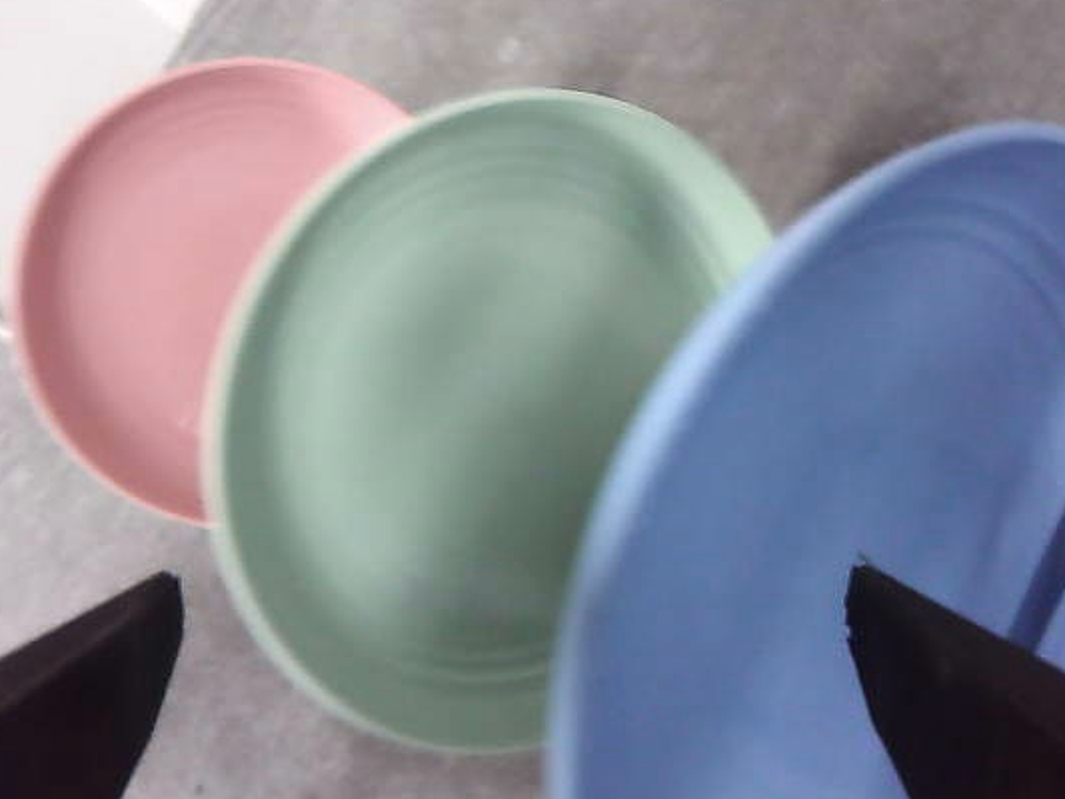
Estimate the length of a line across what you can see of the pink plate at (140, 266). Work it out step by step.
Physical span ≈ 17.7 cm
Edges: (74, 452), (270, 61)
Span in pixels = sqrt((270 - 74)^2 + (452 - 61)^2) = 437 px
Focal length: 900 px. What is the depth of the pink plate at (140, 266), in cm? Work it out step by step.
Depth = focal length * physical span / span in pixels = 900 * 17.7 / 437 = 36.5 cm
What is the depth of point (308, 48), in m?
0.67
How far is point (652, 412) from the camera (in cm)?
13.5
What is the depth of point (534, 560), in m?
0.30
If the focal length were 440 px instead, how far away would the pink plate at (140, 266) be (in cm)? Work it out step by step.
Depth = focal length * physical span / span in pixels = 440 * 17.7 / 437 = 17.8 cm
